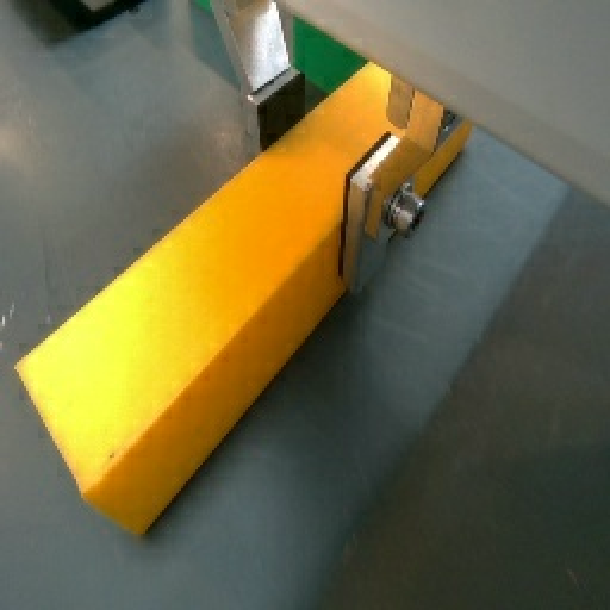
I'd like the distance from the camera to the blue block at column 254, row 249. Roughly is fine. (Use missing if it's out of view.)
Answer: missing
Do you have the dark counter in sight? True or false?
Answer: true
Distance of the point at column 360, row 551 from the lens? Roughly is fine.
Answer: 106 mm
